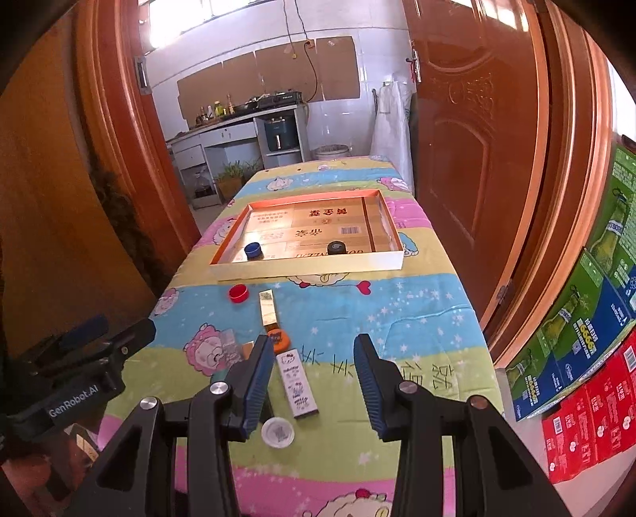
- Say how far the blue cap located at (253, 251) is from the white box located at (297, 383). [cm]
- 25.3 centimetres
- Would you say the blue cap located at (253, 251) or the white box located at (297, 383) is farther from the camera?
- the blue cap
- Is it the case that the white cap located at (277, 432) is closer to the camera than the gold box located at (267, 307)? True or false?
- true
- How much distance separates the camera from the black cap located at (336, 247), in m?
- 0.383 metres
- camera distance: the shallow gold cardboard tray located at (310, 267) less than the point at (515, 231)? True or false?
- true
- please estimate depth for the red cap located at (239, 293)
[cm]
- 34.9 centimetres
